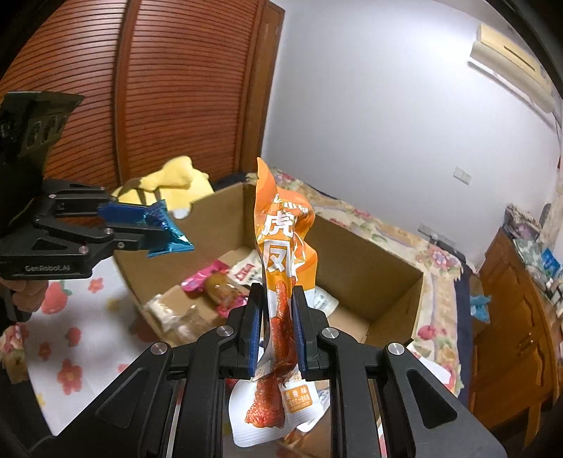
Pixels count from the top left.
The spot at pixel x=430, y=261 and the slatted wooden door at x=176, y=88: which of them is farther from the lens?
The spot at pixel x=430, y=261.
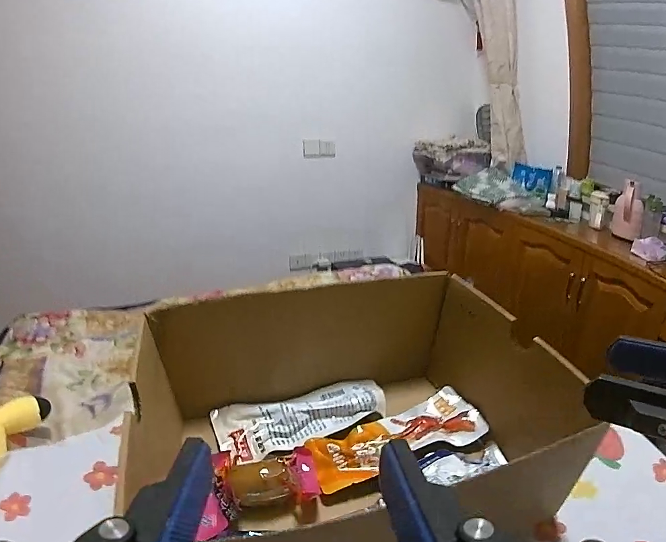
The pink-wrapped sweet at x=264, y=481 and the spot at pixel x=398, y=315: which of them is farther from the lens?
The spot at pixel x=398, y=315.
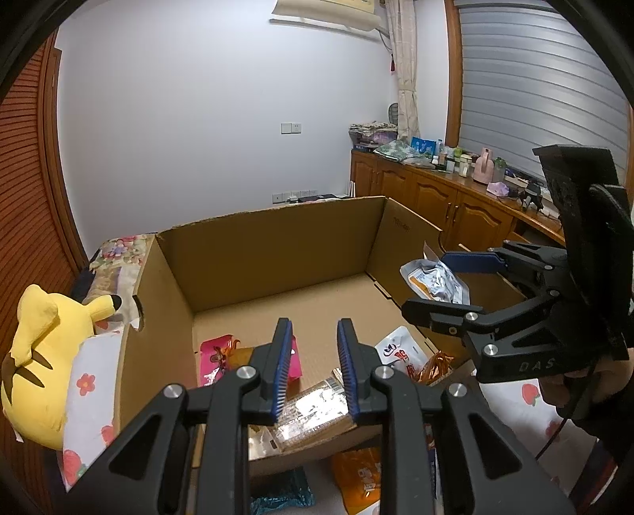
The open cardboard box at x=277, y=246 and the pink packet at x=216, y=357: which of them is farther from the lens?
The open cardboard box.
